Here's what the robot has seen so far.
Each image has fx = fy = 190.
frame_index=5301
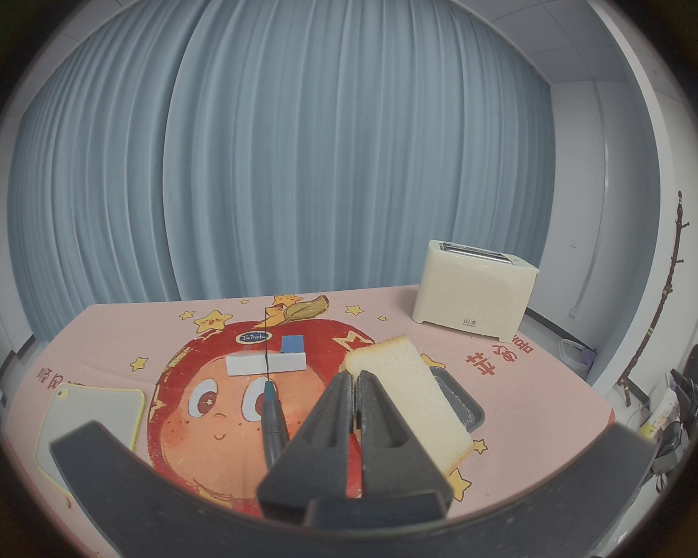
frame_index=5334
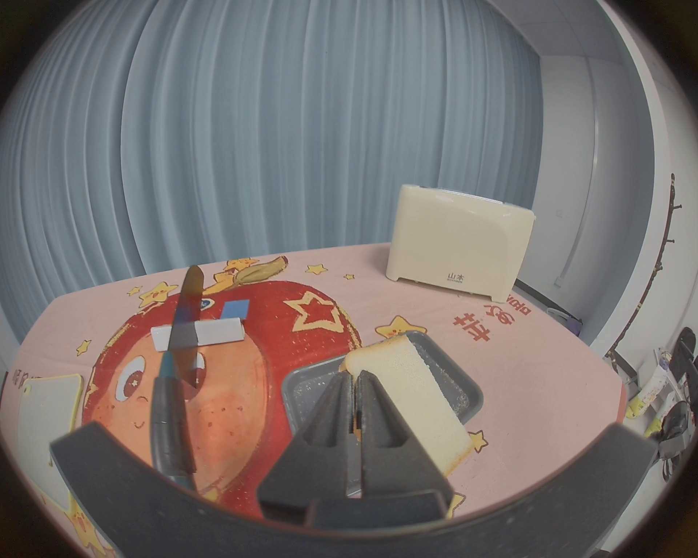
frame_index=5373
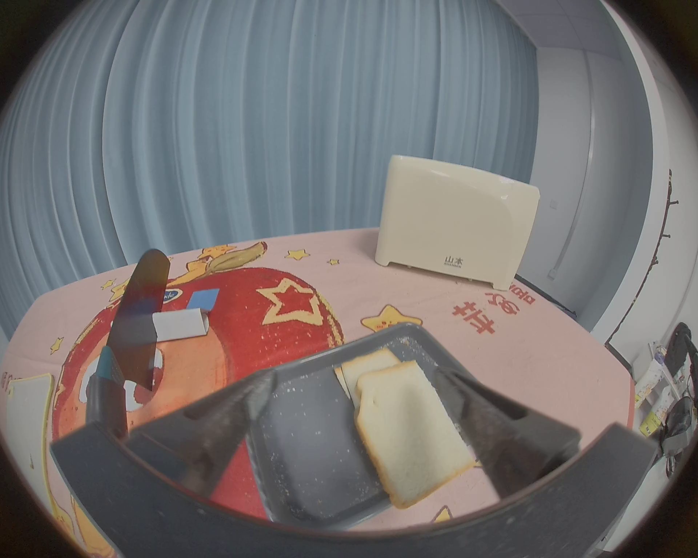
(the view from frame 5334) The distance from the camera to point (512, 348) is 18.8 cm.
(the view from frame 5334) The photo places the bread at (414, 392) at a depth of 8.1 cm.
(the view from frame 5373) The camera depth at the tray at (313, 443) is 8.7 cm.
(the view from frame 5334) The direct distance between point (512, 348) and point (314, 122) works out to 96.8 cm.
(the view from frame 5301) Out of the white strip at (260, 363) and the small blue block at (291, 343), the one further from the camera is the small blue block.
